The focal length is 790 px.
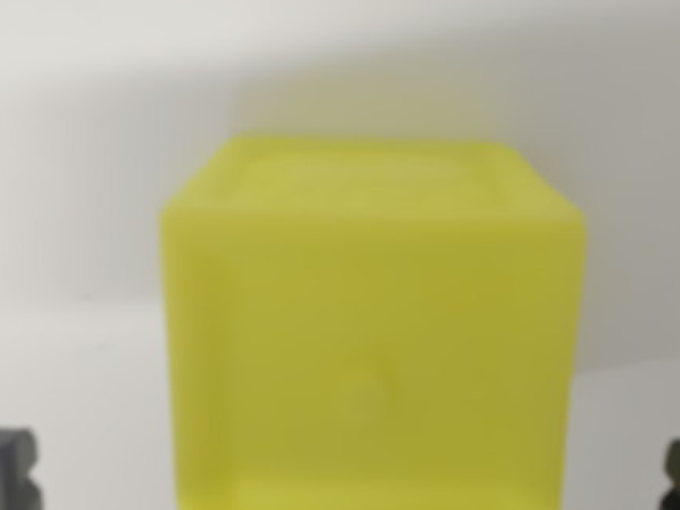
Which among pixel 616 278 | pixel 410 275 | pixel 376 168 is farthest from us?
pixel 616 278

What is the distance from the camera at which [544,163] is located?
0.15m

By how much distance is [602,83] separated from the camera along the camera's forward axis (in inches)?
5.75

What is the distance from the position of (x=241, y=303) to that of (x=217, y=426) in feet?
0.06

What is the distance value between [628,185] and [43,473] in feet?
0.44

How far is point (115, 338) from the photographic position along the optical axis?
0.16 meters

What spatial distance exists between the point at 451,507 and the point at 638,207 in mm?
73

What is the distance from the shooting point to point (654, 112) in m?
0.15

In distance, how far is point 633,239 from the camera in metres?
0.15

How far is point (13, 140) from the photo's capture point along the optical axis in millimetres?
152

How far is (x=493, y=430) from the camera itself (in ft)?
0.36

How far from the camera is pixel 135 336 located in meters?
0.16

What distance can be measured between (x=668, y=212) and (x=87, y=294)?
116mm

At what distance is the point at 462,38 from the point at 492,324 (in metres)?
0.06

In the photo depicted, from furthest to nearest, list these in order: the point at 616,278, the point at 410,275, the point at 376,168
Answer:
1. the point at 616,278
2. the point at 376,168
3. the point at 410,275

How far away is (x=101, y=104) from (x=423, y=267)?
3.04 inches

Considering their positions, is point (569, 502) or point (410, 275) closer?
point (410, 275)

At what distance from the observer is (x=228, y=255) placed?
0.10 m

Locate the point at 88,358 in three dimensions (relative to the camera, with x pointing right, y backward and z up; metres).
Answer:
(-0.052, -0.165, -0.021)

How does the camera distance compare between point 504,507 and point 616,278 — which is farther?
point 616,278

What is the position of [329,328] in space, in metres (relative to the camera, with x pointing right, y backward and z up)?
(-0.001, -0.106, -0.010)

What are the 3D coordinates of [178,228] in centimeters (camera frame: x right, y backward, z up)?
(-2.0, -10.1, 0.3)
